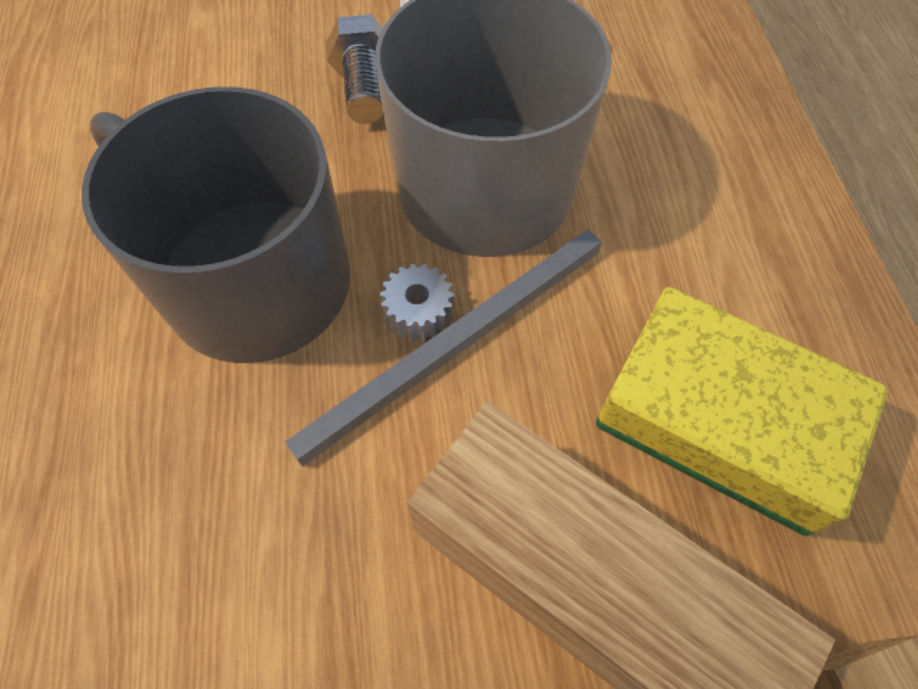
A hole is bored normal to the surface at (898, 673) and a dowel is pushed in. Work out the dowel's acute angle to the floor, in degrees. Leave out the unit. 90
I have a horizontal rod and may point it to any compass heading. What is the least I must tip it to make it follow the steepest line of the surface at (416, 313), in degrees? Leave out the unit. 0
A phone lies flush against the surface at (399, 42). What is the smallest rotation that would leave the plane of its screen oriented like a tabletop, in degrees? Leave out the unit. 88
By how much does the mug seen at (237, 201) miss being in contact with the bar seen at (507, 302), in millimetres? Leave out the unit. 36
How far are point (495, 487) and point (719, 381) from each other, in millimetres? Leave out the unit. 99
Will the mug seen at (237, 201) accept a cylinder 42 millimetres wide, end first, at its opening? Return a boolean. True
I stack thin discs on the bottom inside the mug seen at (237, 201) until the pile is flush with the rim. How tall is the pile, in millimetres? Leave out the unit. 67
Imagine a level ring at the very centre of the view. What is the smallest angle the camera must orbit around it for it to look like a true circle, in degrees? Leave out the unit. 28
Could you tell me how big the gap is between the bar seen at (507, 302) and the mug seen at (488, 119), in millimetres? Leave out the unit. 12
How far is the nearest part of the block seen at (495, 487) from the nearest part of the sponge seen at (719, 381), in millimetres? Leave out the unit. 34
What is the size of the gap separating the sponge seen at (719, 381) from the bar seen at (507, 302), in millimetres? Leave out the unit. 41
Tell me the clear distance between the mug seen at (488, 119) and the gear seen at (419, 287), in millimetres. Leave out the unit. 20
